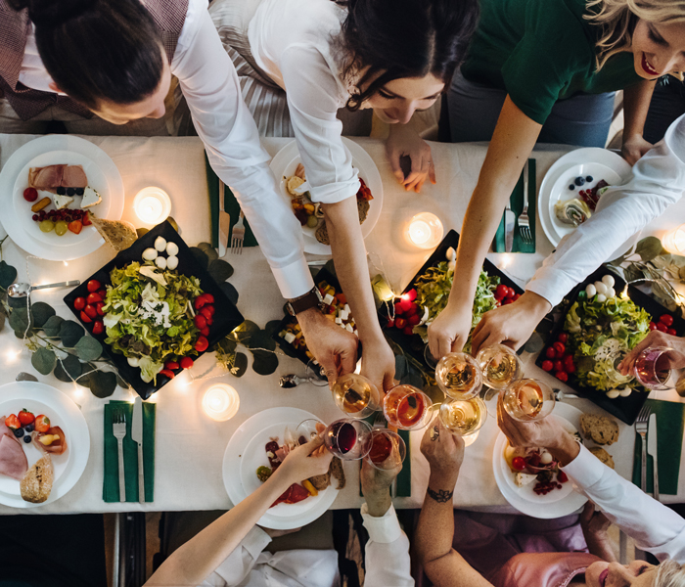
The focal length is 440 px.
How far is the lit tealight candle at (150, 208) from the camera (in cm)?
139.0
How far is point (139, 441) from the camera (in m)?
1.350
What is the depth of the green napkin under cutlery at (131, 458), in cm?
134.6
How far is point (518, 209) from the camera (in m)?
1.450
